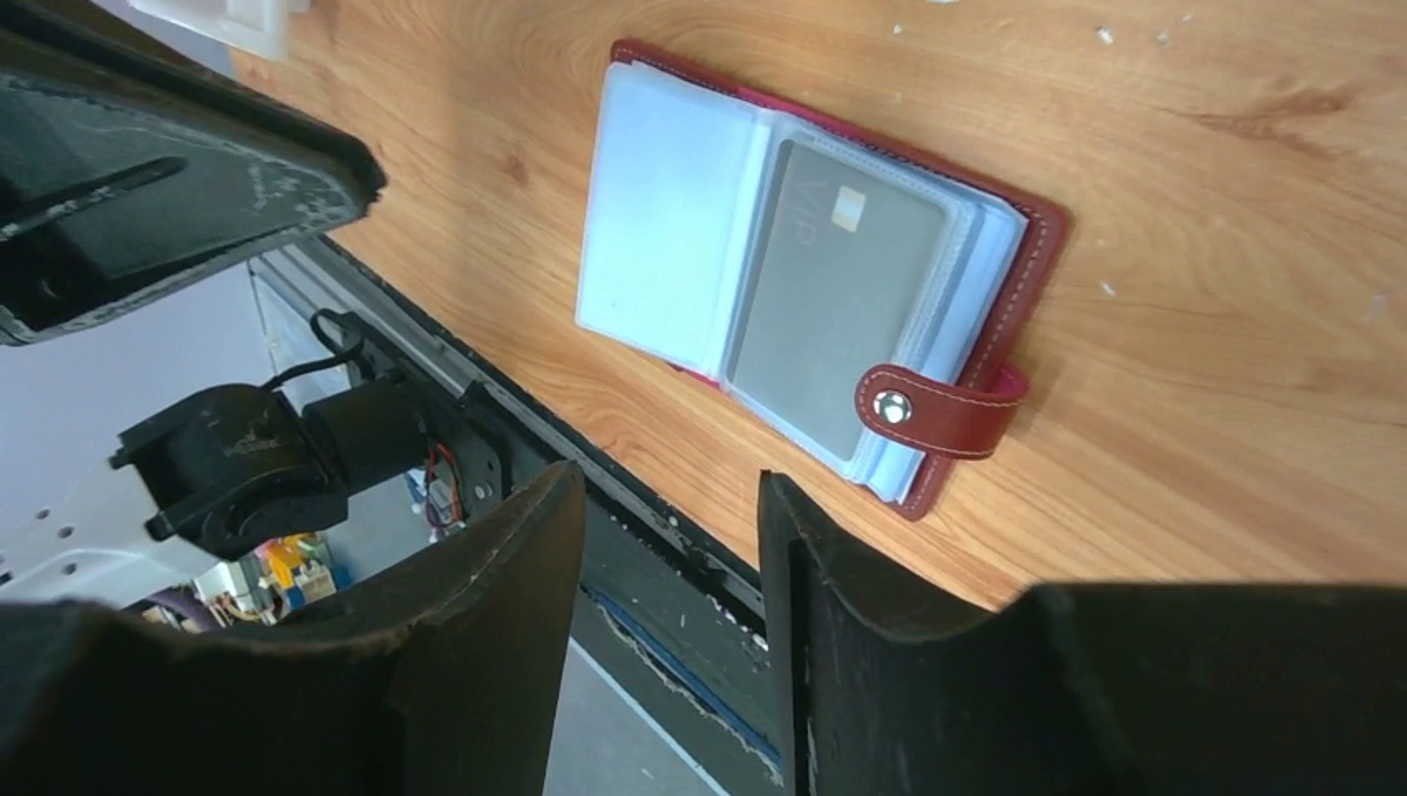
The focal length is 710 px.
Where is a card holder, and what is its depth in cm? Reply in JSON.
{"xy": [944, 422], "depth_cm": 17.7}
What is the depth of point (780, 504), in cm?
11.5
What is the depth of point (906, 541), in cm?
23.1
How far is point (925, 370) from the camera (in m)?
0.194
